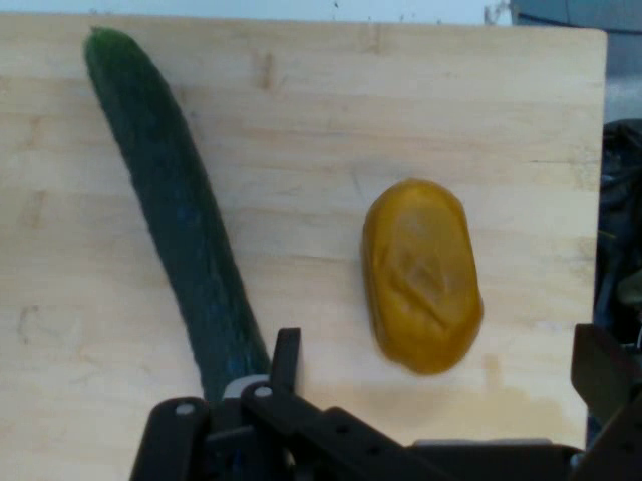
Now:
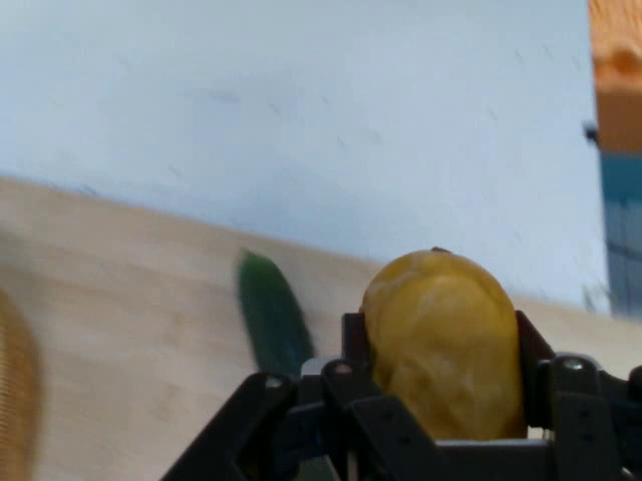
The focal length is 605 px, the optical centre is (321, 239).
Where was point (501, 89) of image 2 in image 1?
out of view
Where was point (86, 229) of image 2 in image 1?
out of view
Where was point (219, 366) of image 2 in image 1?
[98, 169]
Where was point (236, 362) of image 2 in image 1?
[115, 162]
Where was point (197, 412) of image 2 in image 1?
[83, 220]
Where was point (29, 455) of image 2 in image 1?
out of view
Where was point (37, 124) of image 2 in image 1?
out of view
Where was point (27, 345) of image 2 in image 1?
out of view
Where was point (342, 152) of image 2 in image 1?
out of view
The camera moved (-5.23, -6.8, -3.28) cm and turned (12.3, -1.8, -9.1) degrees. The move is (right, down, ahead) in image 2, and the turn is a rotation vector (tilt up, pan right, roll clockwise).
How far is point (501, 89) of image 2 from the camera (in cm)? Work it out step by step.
Match in image 1: out of view, so can't triangulate
Depth: about 48.2 cm
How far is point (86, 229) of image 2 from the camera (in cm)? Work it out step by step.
Match in image 1: out of view, so can't triangulate
Depth: about 46.3 cm
